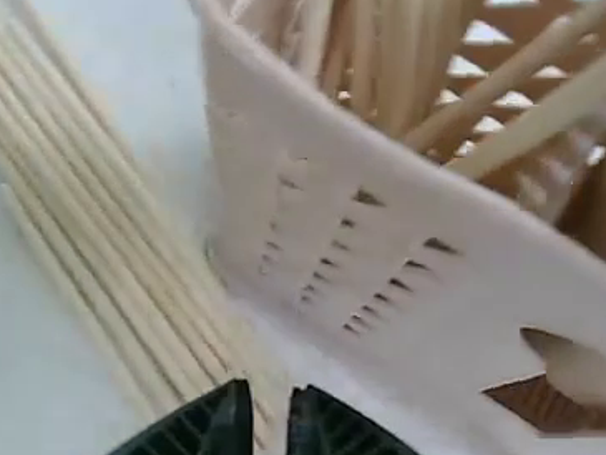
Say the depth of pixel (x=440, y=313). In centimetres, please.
Looks like 17 cm.
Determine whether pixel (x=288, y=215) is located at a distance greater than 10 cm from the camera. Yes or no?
Yes.
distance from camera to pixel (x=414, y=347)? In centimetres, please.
I'd estimate 21 cm.
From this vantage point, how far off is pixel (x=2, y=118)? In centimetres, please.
27 cm from the camera.
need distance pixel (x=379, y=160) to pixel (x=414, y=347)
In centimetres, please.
Somewhere around 10 cm.
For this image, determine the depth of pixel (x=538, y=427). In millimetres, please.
Pixel (x=538, y=427) sits about 211 mm away.
